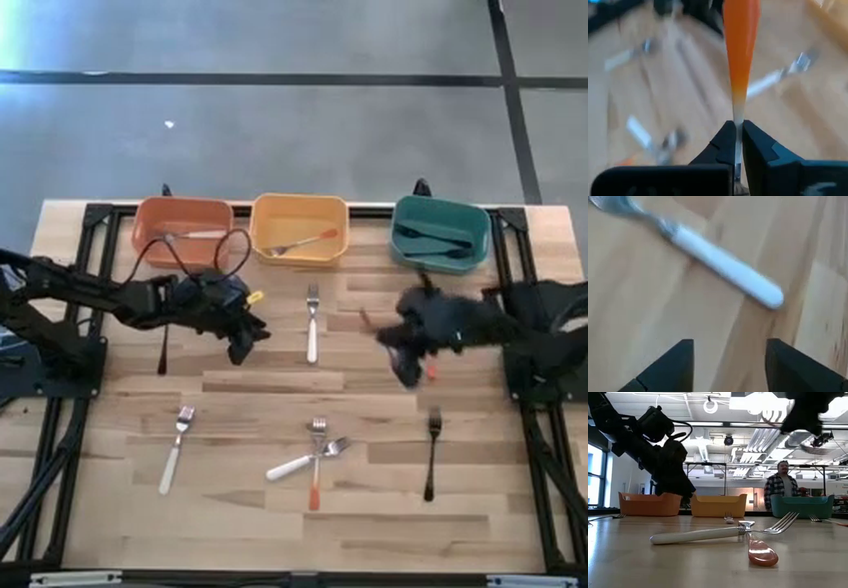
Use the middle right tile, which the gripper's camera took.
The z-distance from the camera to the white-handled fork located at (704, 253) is 20 cm.
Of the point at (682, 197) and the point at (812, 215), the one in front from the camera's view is the point at (682, 197).
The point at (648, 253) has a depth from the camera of 19 cm.
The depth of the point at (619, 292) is 17 cm.
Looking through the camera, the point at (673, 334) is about 18 cm away.
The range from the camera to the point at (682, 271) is 20 cm.
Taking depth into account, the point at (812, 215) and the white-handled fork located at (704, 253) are 13 cm apart.
